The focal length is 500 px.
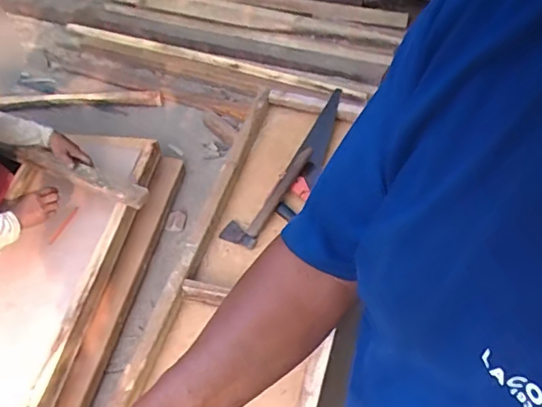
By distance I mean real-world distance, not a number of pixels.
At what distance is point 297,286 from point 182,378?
127 mm

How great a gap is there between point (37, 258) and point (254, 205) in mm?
657

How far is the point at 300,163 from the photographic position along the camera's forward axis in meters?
1.334

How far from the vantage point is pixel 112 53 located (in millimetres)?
2109

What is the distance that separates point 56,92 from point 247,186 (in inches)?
43.39

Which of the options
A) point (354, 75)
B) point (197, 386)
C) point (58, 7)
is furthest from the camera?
point (58, 7)

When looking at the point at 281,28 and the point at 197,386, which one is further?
the point at 281,28

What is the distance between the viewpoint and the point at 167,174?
5.338 ft

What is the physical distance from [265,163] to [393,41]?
83.5 cm

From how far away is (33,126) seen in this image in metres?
1.546

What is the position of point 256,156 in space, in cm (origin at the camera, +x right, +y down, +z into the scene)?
(-3.9, -12.7, 135.6)

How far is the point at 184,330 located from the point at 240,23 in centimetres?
116.3

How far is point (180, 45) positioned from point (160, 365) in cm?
134.4

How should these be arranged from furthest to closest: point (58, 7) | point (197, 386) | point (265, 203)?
point (58, 7) → point (265, 203) → point (197, 386)

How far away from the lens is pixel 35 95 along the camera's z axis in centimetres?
197.3

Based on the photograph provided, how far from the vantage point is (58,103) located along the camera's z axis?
195.4 centimetres

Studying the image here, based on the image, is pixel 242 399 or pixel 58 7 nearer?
pixel 242 399

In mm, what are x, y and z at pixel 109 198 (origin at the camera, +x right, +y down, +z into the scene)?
(-490, -16, 1532)

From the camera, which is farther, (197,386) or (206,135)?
(206,135)

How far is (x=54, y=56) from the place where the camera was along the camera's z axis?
213.8cm

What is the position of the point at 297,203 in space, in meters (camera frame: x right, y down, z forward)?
(0.068, -0.001, 1.300)

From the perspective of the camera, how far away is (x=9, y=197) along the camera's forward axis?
153.0cm

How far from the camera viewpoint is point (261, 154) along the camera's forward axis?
53.76 inches
